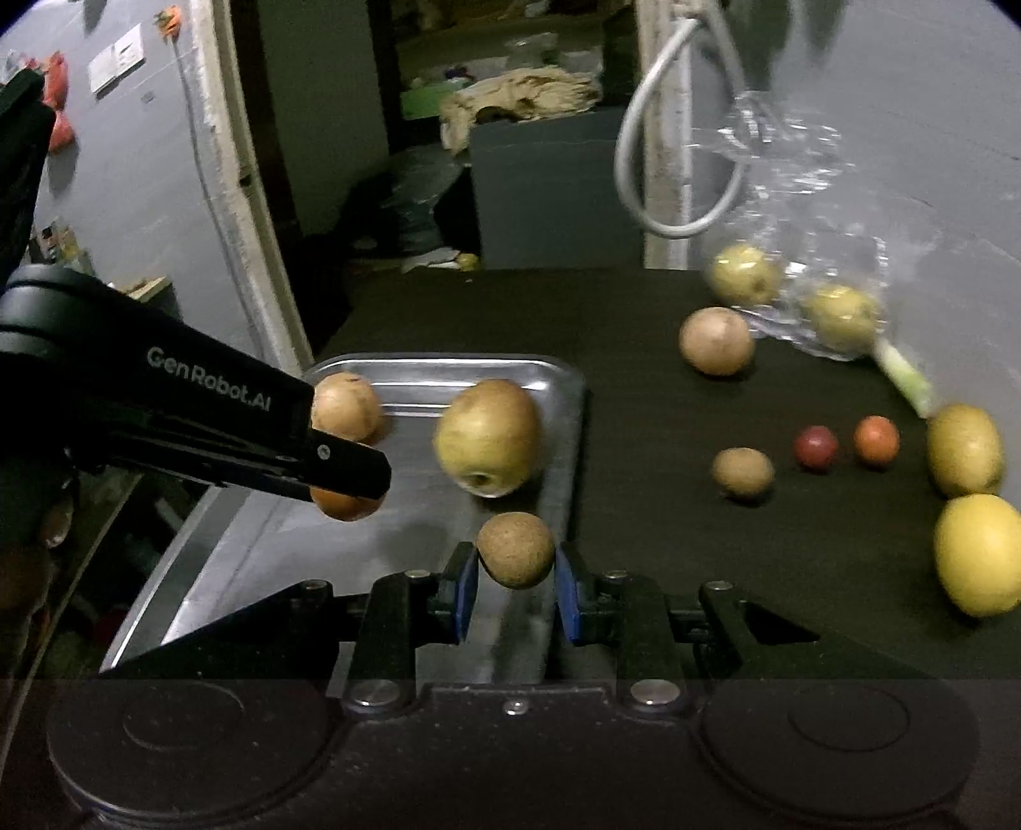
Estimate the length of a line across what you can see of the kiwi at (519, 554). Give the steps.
Real size ~ 2.5 cm
Edges: (503, 513), (532, 587)
Apparent size = sqrt((532 - 503)**2 + (587 - 513)**2) = 79 px
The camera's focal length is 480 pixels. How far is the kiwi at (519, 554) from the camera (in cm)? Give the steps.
Distance = focal length * real size / apparent size = 480 * 2.5 / 79 = 15.2 cm
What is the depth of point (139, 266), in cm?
74.6
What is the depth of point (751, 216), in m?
0.335
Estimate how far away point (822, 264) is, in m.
0.296
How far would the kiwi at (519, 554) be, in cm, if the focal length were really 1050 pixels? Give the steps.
Distance = focal length * real size / apparent size = 1050 * 2.5 / 79 = 33.2 cm
